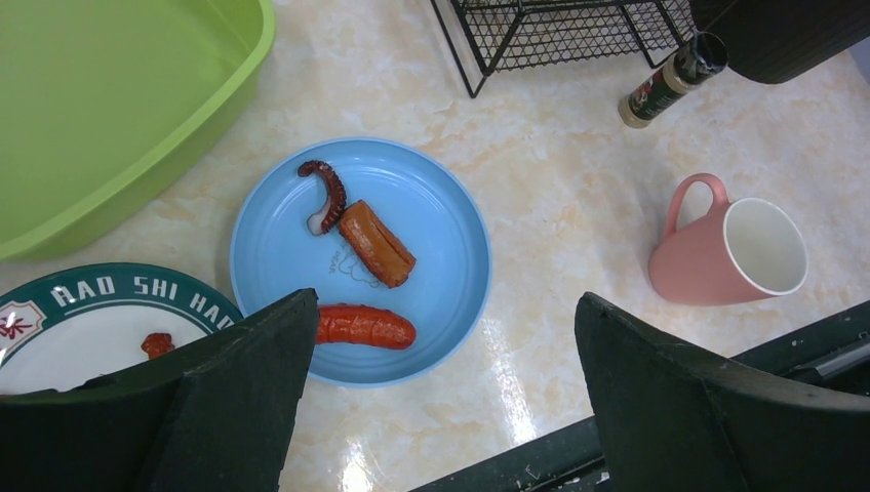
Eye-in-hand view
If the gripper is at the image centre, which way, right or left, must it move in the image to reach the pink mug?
right
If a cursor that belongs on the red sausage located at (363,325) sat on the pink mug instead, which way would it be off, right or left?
right
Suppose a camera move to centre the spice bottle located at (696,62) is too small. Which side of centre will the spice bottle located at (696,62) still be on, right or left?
right
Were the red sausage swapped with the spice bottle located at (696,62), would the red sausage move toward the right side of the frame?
yes
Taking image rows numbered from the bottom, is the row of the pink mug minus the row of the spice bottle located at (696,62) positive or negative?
negative
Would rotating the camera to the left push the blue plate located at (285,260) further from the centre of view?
no
